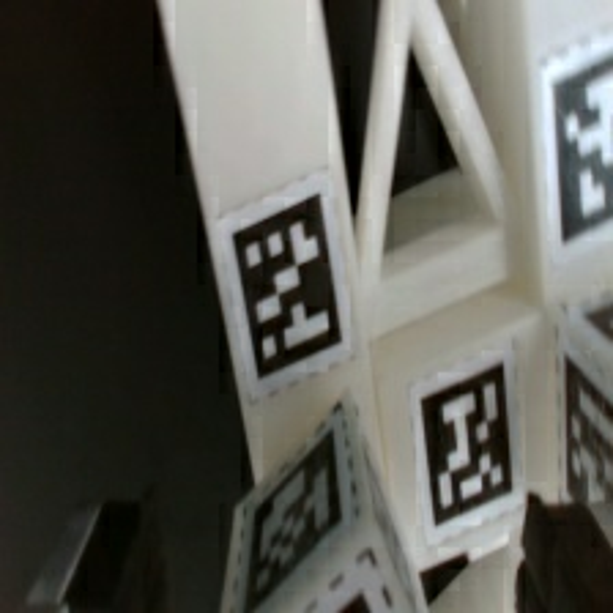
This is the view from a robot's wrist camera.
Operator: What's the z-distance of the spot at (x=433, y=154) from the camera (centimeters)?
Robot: 19.0 centimeters.
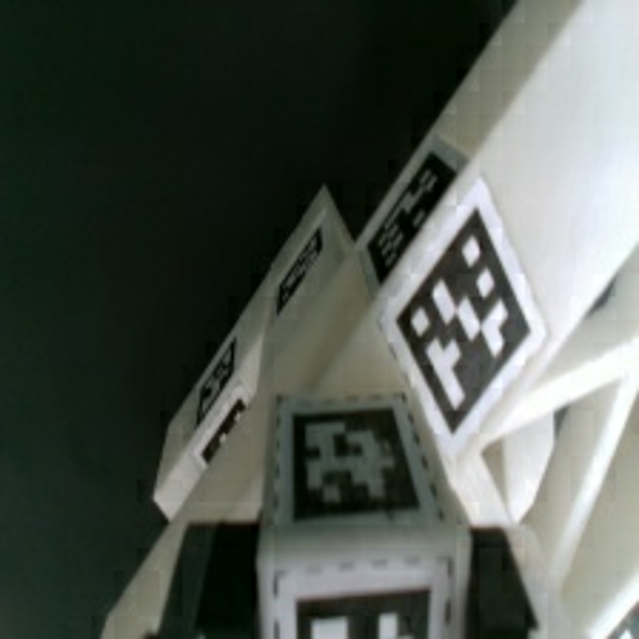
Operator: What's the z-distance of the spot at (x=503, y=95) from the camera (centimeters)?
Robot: 9.4 centimeters.
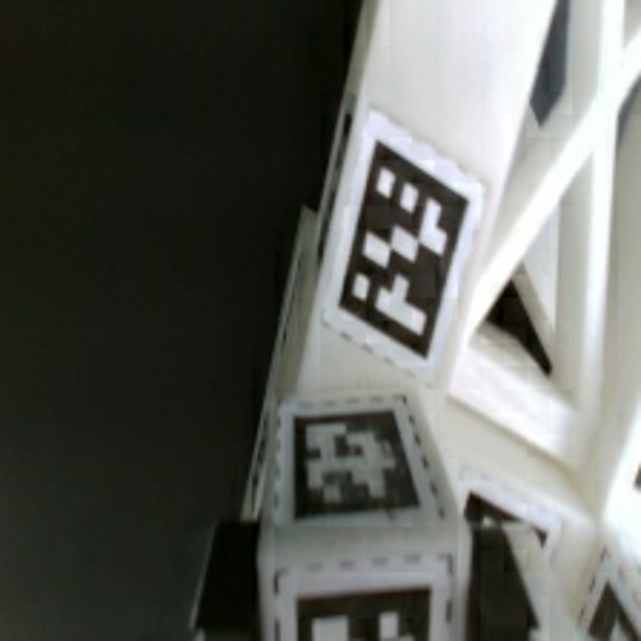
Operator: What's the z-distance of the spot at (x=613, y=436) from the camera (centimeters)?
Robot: 10.3 centimeters.
